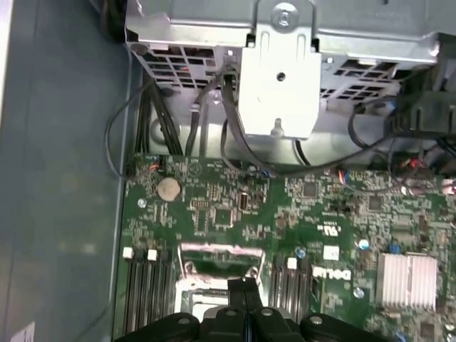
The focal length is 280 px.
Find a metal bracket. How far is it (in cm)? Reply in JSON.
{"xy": [281, 68], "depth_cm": 16.8}
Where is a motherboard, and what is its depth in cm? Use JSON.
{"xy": [363, 259], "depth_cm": 24.4}
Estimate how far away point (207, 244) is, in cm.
24.7
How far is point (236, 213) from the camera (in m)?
0.247
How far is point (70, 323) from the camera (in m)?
0.180
